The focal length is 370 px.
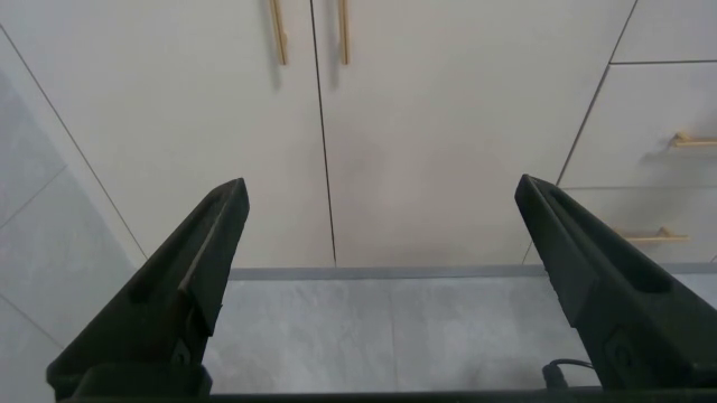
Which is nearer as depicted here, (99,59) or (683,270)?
(99,59)

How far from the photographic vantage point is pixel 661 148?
0.58 metres

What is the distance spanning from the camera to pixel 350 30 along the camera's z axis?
46.2 centimetres

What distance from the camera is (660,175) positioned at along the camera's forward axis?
0.62 metres

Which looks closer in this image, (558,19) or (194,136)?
(558,19)

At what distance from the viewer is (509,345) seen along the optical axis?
0.75 meters

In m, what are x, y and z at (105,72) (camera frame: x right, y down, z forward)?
(-0.346, -0.185, 0.502)

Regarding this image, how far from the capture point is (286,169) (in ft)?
2.00

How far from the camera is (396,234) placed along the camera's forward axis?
71.3cm

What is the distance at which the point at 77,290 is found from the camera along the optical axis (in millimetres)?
641

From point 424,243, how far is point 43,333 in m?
0.67

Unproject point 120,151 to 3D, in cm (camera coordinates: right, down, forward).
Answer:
(-38.2, -8.7, 58.9)

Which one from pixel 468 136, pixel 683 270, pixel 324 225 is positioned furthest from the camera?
pixel 683 270

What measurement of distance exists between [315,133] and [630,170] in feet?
1.75

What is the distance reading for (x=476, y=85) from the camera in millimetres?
511

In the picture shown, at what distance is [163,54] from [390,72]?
12.02 inches

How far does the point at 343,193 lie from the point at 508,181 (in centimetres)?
28.5
